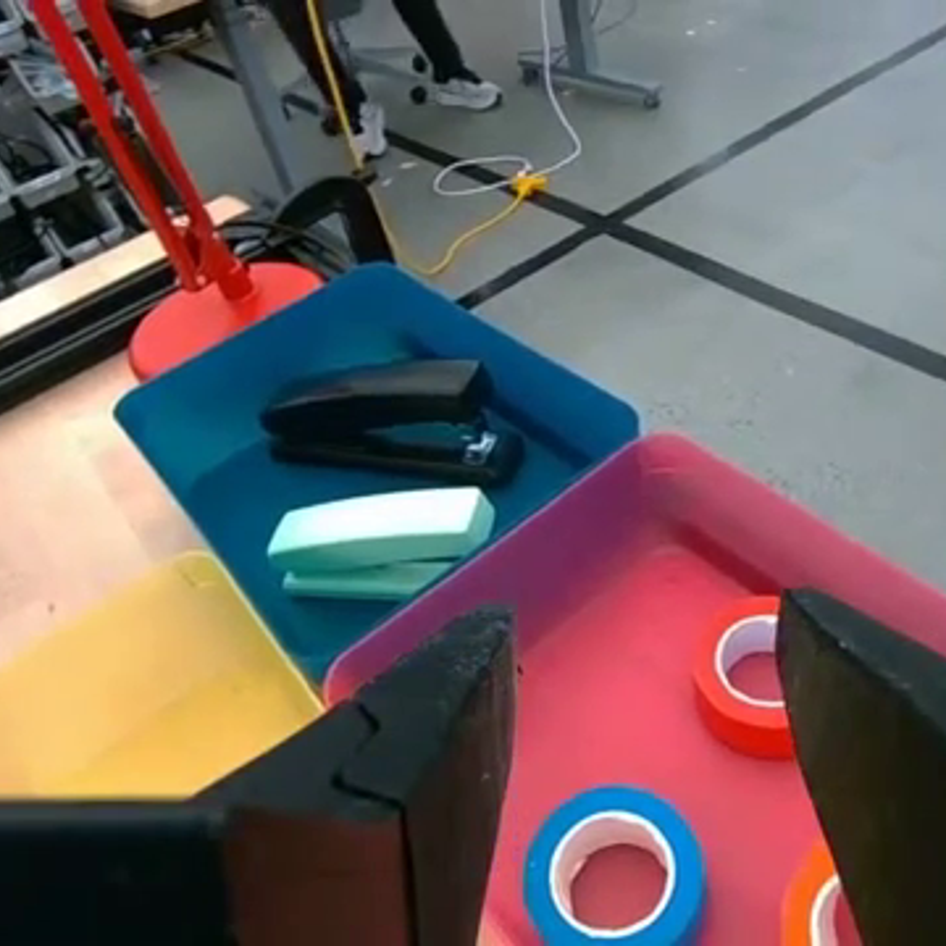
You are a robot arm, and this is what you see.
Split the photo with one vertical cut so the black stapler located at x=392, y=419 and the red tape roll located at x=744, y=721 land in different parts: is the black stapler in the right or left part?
Left
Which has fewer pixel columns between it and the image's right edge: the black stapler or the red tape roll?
The red tape roll
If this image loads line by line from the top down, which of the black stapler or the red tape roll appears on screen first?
The black stapler
